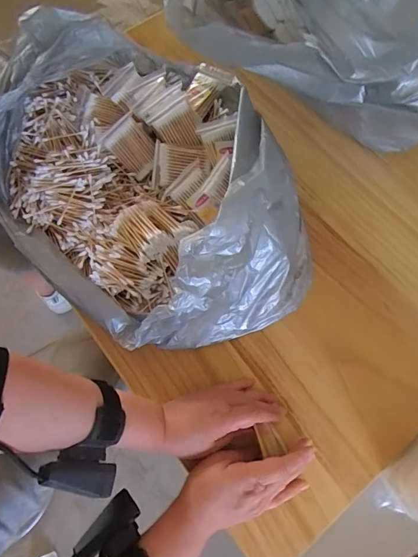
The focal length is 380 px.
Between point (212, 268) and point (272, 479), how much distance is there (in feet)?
0.772

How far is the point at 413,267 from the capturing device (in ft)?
1.883

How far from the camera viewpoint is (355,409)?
0.509 metres

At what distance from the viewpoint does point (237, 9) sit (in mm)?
571

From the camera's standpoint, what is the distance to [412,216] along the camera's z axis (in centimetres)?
59.4

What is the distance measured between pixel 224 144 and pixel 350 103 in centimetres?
18.8

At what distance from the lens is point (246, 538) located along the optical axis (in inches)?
17.90

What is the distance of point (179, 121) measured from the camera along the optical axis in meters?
0.506

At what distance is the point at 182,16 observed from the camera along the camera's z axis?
0.500 meters

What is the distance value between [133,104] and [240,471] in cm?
49.2

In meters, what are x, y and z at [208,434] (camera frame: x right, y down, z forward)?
(-0.001, 0.173, 0.433)

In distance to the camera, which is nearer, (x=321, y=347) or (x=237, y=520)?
(x=237, y=520)

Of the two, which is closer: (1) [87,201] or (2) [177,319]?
(2) [177,319]

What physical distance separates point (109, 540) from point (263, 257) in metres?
0.331

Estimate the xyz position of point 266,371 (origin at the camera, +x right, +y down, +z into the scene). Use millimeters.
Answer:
(76, 121, 513)

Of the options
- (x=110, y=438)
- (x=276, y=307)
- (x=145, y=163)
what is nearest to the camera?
(x=110, y=438)

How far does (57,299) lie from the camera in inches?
37.83

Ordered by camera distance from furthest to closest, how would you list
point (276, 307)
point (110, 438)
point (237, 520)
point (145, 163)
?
1. point (145, 163)
2. point (276, 307)
3. point (237, 520)
4. point (110, 438)

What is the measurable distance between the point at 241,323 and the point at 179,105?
310 mm

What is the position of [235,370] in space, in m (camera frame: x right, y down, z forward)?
(0.034, 0.119, 0.507)

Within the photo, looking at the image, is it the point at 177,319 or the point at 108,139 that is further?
the point at 108,139

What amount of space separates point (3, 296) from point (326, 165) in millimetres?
922

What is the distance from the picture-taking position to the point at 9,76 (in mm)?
527
